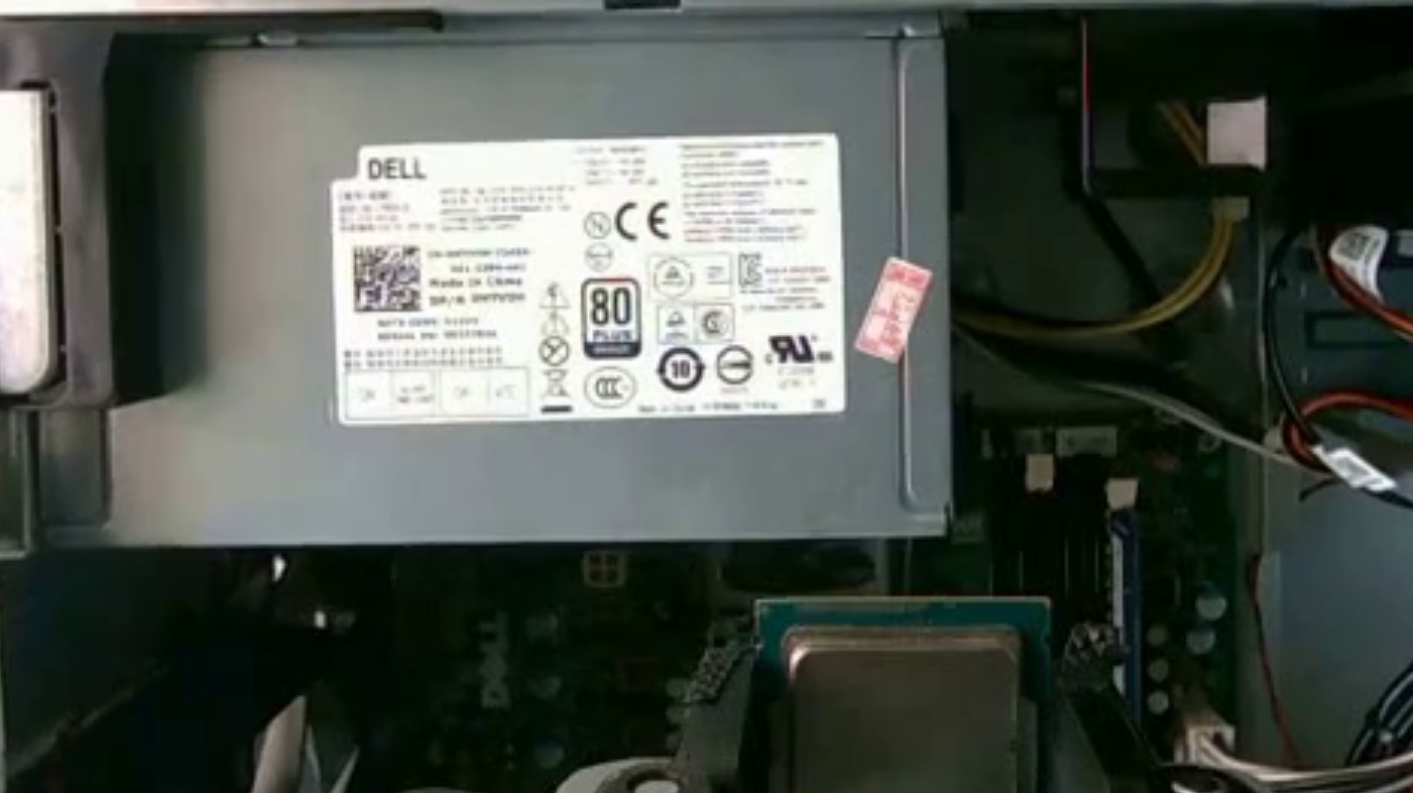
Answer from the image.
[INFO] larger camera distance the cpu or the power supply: The power supply
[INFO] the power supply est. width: 3 inches
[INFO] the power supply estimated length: 5 inches
